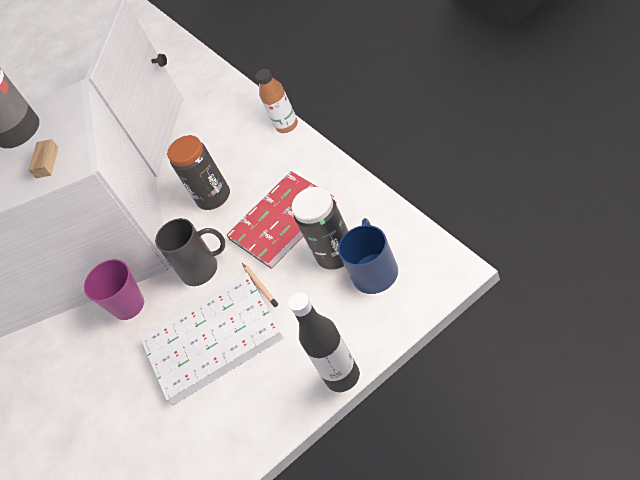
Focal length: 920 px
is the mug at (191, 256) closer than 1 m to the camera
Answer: nope
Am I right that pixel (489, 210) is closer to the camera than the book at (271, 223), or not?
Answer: nope
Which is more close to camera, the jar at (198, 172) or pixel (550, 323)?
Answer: the jar at (198, 172)
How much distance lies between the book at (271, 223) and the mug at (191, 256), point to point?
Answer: 0.17 m
